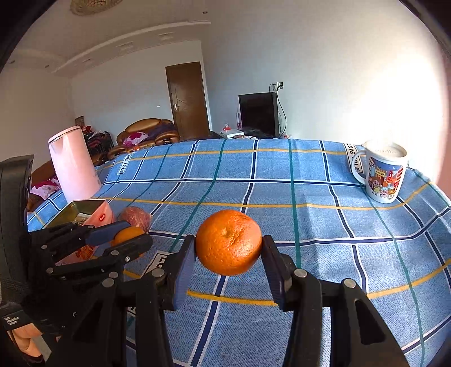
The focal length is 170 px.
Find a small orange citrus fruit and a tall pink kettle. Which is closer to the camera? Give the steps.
Small orange citrus fruit: at (229, 236), depth ≈ 10.3 cm
Tall pink kettle: at (79, 180), depth ≈ 35.3 cm
Compare the depths: 10.3 < 35.3
Answer: small orange citrus fruit
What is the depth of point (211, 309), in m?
0.137
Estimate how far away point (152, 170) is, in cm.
41.6
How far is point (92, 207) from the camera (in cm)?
27.9
